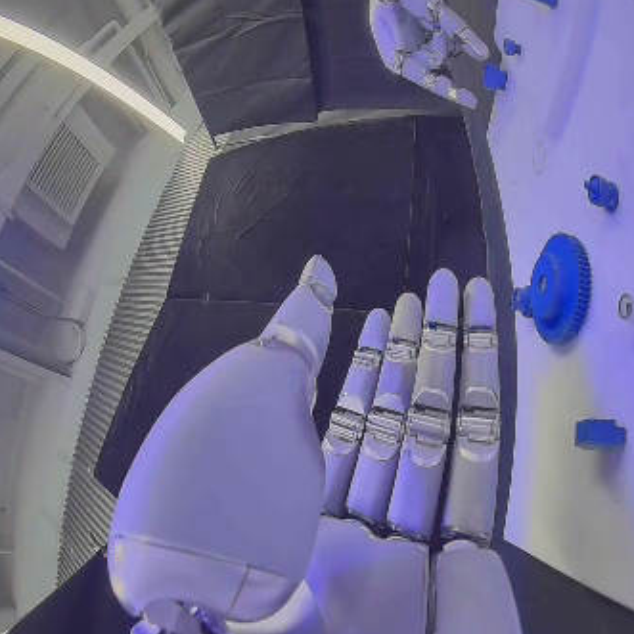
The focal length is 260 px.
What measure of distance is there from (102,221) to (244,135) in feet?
3.846

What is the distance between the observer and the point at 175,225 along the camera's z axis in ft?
4.201

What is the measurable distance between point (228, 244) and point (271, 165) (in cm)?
36.6

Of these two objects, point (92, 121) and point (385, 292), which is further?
point (92, 121)

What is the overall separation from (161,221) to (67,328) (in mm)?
885

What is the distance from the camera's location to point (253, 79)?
40.82 inches

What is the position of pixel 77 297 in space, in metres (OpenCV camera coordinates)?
(-1.582, -0.171, 1.271)

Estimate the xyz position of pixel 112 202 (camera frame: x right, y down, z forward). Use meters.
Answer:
(-1.498, -0.758, 1.515)

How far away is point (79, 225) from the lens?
4.701 feet

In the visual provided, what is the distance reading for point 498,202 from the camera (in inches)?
10.47

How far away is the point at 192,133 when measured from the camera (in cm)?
170.5

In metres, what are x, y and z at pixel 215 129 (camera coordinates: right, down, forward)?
(-0.527, -0.843, 1.236)

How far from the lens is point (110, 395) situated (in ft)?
3.265

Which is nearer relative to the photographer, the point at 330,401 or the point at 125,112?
the point at 330,401

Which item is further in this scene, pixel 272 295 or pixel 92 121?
pixel 92 121

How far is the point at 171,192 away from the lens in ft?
4.722

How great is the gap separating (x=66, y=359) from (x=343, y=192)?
1.781 meters

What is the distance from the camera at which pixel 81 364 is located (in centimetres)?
112.3

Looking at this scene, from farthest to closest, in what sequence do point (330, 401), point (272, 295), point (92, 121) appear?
point (92, 121) > point (272, 295) > point (330, 401)

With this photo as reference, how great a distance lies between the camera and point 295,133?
1.168 meters

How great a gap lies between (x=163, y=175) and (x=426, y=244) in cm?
178.1

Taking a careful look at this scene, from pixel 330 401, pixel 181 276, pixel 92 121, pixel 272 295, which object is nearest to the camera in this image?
pixel 330 401

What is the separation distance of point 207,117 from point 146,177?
803 mm
